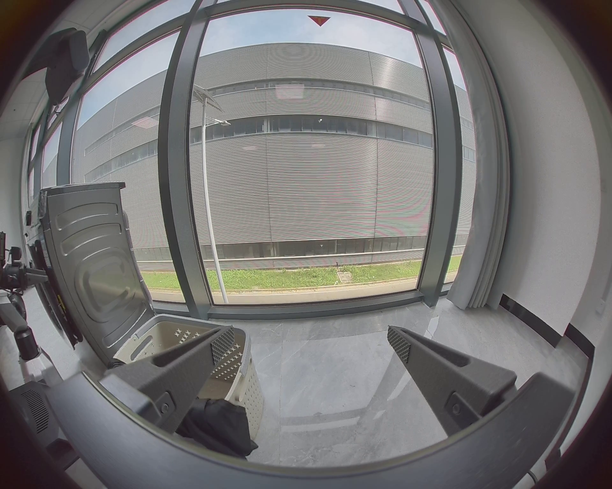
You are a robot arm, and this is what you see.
From the camera, how far is pixel column 280, row 110? Reply in plain English.
Answer: Roughly 65.0 centimetres.
From the camera, how far is pixel column 451, row 177? Reply in plain English.
Answer: Roughly 68.5 centimetres.
From the camera, how far is pixel column 391, row 137? Reply in plain English.
Answer: Roughly 73.1 centimetres.
From the camera, how far is pixel column 208, row 113? Reply in plain English.
Answer: Roughly 61.2 centimetres.
From the camera, how far is pixel column 269, row 181? Reply in plain English.
Answer: Roughly 75.6 centimetres.
